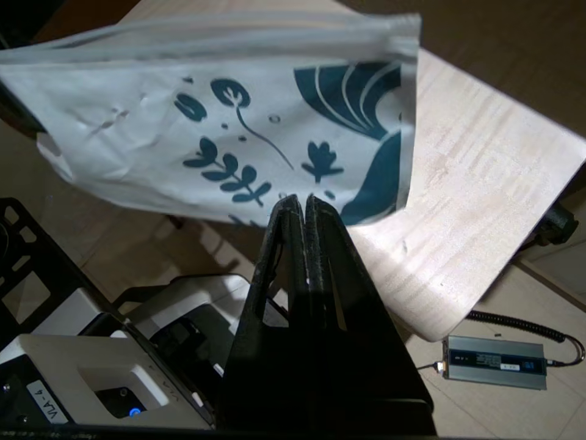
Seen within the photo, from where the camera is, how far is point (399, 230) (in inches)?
13.37

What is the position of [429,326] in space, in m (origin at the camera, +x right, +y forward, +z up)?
(0.111, 0.328, -0.086)

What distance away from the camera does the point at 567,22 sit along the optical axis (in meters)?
0.380

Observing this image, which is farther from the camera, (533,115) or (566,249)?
(566,249)

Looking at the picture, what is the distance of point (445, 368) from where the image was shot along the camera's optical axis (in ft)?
3.272

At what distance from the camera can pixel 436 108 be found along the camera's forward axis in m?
0.368

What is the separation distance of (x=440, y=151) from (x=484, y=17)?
150 mm

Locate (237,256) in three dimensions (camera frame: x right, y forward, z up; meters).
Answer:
(-0.162, 1.133, -0.106)

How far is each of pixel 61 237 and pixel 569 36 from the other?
1325 millimetres

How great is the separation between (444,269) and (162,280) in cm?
97.0

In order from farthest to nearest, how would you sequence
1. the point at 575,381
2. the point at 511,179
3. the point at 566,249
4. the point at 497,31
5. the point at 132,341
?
the point at 575,381 > the point at 566,249 > the point at 132,341 > the point at 497,31 > the point at 511,179

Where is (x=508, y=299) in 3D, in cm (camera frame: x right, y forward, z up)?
(55.2, 104.4, -20.5)

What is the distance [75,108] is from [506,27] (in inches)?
15.37

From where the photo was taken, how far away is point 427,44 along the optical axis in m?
0.387

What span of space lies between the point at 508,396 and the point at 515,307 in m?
0.217

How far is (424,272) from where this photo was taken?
328mm

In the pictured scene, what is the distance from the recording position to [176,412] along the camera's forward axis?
0.445 metres

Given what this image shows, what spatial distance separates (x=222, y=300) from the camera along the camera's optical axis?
2.779ft

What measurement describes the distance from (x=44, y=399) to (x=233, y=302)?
0.577 metres

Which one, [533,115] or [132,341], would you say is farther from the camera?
[132,341]

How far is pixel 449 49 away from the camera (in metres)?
0.384

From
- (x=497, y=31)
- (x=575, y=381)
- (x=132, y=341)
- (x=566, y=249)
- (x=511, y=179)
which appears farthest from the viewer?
(x=575, y=381)
